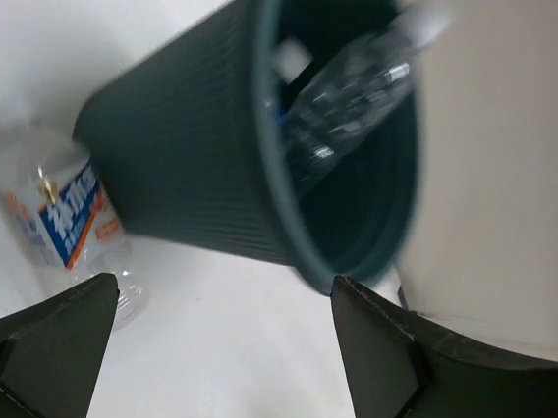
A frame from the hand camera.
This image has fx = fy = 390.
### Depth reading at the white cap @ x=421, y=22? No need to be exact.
11 inches from the camera.

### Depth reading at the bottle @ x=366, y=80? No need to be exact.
11 inches from the camera.

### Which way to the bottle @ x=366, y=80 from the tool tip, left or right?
Should be right.

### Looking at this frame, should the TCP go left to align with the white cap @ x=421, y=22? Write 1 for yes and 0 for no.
0

